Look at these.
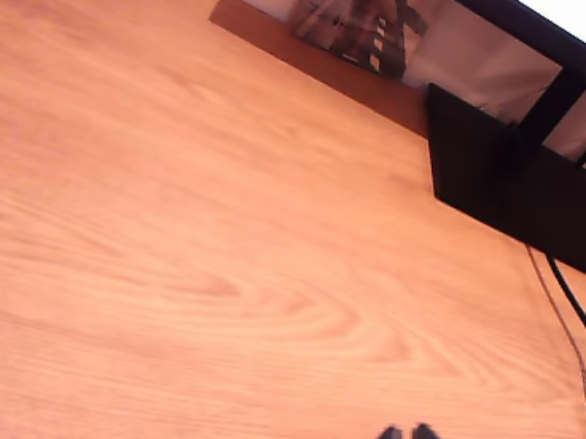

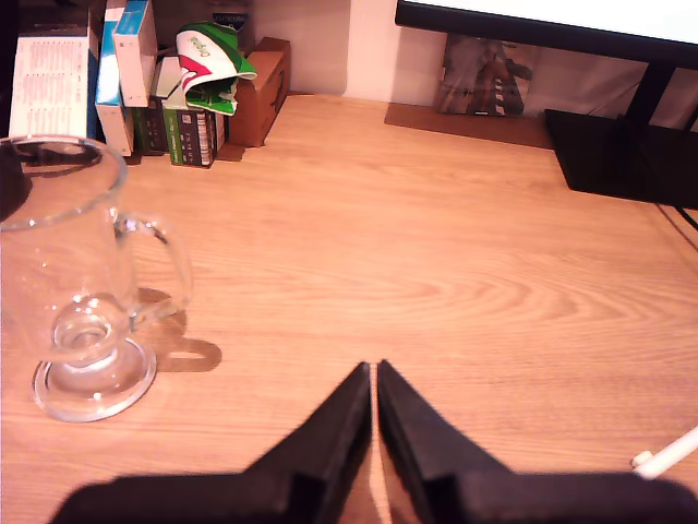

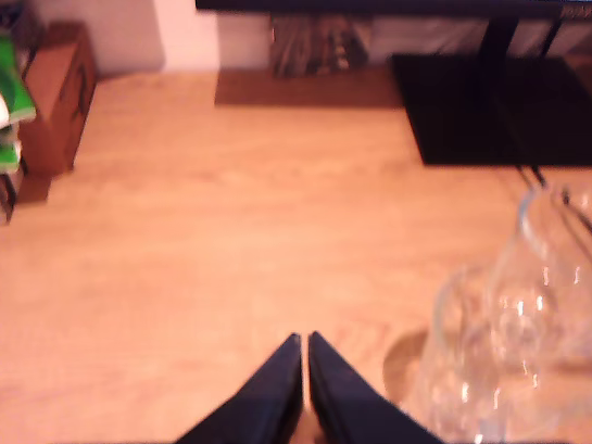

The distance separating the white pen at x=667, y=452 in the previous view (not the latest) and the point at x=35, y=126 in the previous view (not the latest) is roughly 45.1 centimetres.
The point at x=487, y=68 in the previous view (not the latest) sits 54.4 centimetres from the camera.
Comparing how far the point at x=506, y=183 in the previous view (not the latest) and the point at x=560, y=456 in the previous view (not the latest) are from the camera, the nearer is the point at x=560, y=456 in the previous view (not the latest).
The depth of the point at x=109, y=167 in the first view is 35.1 centimetres.
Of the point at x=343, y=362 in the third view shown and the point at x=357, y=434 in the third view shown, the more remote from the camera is the point at x=343, y=362 in the third view shown.
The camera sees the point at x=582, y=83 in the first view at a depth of 57.0 centimetres.
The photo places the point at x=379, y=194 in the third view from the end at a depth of 45.5 centimetres.
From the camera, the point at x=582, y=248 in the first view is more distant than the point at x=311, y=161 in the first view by 8.5 centimetres.
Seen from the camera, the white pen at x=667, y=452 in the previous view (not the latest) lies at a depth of 24.3 centimetres.
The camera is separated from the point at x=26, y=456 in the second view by 21.0 centimetres.
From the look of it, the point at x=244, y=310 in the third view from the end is 31.6 centimetres from the camera.
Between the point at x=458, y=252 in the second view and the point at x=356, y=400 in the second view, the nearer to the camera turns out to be the point at x=356, y=400 in the second view.
